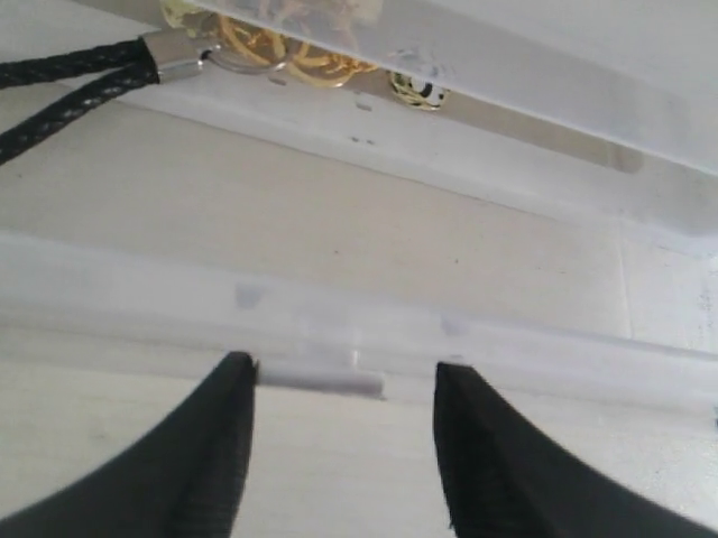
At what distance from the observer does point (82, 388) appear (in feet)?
0.454

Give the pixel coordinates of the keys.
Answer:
[297, 50]

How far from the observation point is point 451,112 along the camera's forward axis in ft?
0.658

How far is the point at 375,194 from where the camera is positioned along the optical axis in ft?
0.616

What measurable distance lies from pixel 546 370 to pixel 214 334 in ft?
0.363

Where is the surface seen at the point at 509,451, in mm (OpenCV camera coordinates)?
(22, 29, 79)

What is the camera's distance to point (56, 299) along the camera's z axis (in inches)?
5.64

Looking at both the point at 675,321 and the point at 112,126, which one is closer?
the point at 112,126

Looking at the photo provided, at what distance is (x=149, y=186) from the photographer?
0.162m

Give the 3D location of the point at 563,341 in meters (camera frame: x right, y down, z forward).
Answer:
(0.072, 0.034, 0.195)

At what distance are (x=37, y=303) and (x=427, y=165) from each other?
0.125 m

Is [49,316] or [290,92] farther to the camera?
[290,92]

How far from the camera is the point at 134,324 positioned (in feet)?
0.484

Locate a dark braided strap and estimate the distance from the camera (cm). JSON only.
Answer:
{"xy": [88, 99], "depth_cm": 15.6}

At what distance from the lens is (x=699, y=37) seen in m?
0.123

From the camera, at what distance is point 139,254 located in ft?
0.506

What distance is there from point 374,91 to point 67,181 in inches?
3.90

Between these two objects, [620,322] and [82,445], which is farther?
[620,322]

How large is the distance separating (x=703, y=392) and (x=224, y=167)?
192mm

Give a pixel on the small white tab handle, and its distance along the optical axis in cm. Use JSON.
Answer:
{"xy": [320, 382], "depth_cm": 15.9}
